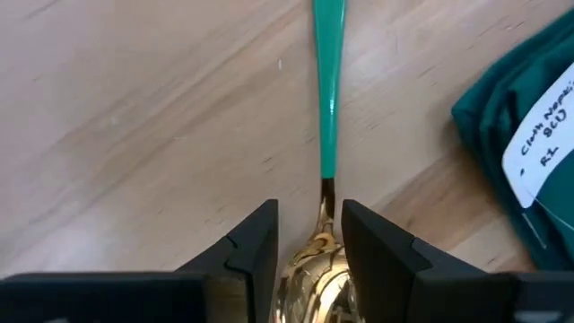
Question: To get to the small white tag at (x=541, y=144) in this view, which way must the green handle at (x=334, y=30) slide, left or right?
Answer: right

Question: To be horizontally centred in the wrist-camera photo, does the dark green napkin at (x=491, y=109) need to move right or left?
Answer: left

Question: To reach the small white tag at (x=541, y=144), which way would the spoon at (x=316, y=292) need to slide across the image, right or left?
Answer: right

